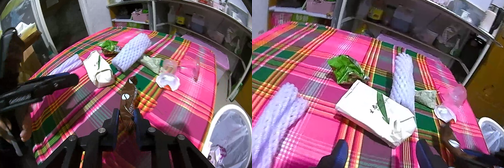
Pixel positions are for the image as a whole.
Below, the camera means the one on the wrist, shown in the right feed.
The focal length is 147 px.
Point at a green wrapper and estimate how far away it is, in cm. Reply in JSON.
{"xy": [345, 69], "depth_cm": 22.3}
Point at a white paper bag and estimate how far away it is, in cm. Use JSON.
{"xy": [375, 112], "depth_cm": 16.2}
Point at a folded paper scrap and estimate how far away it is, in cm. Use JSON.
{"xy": [426, 96], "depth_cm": 25.2}
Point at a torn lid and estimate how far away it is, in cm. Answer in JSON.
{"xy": [443, 112], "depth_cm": 25.5}
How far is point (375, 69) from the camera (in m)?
0.29
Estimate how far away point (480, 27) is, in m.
0.73
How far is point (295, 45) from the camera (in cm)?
27.2
